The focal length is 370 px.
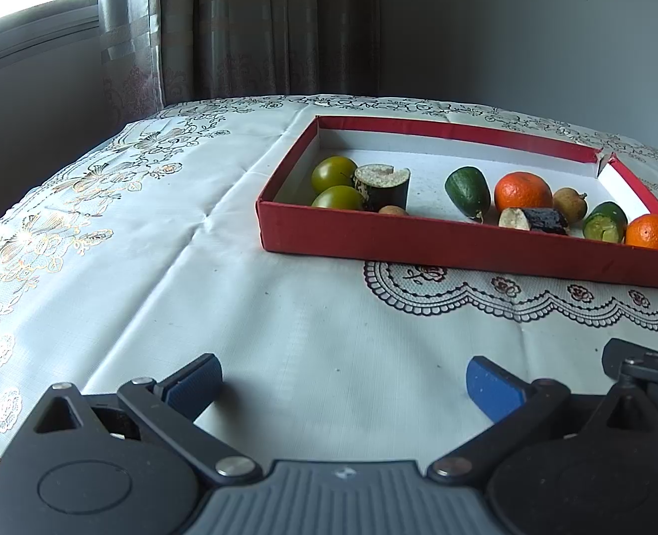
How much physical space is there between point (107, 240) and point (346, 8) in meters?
1.082

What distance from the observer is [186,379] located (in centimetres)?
11.0

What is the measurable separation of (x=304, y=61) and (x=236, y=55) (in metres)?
0.229

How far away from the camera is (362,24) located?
1.063m

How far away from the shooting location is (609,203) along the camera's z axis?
21.1cm

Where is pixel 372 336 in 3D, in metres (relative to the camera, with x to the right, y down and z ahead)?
(0.020, 0.032, 0.168)

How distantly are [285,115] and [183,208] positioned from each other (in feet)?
0.818

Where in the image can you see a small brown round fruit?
(394, 210)

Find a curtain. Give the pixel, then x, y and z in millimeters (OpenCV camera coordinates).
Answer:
(255, 24), at (-171, -545, 693)

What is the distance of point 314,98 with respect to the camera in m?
0.552

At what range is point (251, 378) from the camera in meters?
0.149

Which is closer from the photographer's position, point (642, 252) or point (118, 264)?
point (642, 252)

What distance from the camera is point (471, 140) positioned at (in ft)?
1.072

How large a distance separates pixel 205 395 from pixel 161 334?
60 millimetres

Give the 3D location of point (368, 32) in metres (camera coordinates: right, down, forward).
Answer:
(0.126, -0.807, 1.085)

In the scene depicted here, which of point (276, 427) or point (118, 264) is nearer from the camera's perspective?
point (276, 427)

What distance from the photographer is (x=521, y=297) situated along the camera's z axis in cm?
18.5

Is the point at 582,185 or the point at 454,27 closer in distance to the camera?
the point at 582,185

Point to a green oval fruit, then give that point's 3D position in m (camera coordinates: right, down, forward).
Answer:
[466, 190], at (0.094, -0.053, 0.238)

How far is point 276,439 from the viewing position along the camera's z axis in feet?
0.415
